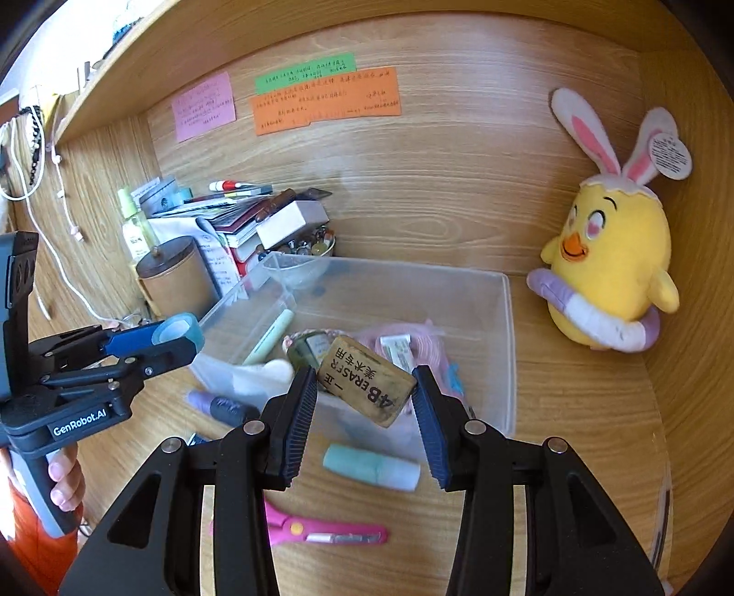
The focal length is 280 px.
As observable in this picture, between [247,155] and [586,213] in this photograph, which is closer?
[586,213]

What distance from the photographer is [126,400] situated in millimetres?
100

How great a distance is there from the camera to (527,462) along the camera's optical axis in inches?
2.43

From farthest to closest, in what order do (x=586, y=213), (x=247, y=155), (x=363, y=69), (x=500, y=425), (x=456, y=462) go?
(x=247, y=155) > (x=363, y=69) > (x=586, y=213) > (x=500, y=425) > (x=456, y=462)

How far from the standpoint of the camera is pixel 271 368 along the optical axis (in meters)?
0.21

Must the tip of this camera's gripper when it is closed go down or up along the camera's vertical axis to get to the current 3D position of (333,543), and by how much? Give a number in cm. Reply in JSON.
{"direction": "down", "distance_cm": 12.7}

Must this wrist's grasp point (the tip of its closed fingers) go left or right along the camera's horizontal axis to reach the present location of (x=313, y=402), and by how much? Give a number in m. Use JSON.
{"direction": "left", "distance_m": 0.021}

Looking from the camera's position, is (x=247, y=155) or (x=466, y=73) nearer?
(x=466, y=73)

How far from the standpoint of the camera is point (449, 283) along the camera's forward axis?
0.843ft

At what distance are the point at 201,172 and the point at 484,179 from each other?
1.451 ft

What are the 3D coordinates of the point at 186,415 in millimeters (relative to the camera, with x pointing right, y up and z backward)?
(-181, -114, -236)

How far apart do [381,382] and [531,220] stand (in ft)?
1.03

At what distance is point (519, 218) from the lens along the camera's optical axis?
1.003ft

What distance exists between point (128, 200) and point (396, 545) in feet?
1.53

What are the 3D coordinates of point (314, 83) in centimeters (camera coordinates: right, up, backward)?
(-5.8, 27.4, -26.9)

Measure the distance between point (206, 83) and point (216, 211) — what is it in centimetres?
23.7

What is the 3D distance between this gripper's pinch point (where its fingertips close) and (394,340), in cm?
9.9

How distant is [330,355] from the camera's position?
0.12 metres

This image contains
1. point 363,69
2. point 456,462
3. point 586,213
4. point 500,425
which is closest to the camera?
point 456,462

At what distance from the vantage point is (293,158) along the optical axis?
34.7cm

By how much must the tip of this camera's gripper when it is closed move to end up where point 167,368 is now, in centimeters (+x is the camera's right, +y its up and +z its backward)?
(-11.6, -0.2, -0.7)

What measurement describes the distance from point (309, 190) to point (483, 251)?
23.9cm

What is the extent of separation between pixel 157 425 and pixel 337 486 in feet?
0.67

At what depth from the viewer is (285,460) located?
66 mm

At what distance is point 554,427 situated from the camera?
0.18m

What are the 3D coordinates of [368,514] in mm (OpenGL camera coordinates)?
(5, -147, -159)

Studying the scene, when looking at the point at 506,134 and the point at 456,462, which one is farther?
the point at 506,134
